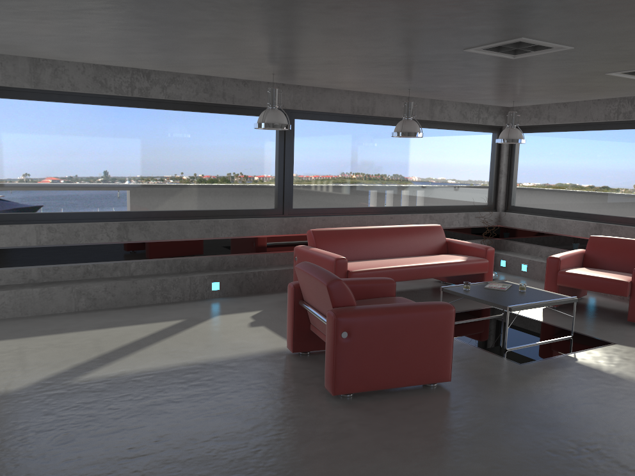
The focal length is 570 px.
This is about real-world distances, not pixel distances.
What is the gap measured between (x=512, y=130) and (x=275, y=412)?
538cm

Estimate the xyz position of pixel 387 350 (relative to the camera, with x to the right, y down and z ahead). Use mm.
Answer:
(527, 850, 4271)

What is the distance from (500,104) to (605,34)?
4477mm

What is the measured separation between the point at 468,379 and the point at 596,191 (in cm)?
532

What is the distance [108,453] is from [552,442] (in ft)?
9.07

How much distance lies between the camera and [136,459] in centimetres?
330

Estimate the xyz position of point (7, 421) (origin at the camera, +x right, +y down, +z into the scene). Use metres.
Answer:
(-2.04, 1.21, 3.71)

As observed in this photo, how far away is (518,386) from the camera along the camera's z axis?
458cm

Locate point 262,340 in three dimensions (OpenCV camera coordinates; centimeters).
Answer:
(-54, 100, 557)

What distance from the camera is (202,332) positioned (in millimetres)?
5762

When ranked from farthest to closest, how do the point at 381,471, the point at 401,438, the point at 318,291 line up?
the point at 318,291
the point at 401,438
the point at 381,471

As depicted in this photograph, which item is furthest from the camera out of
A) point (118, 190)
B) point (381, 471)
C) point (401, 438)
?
point (118, 190)

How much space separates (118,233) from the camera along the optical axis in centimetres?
682

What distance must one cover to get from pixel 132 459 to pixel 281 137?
532 centimetres

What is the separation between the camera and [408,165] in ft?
29.8

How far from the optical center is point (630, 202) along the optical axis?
8.22m

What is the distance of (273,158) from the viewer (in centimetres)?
789

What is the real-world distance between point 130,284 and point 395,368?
3.67 m

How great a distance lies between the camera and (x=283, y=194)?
7.98 metres

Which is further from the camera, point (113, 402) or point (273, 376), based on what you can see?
point (273, 376)

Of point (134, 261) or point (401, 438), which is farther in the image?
point (134, 261)

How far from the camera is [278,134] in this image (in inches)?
308
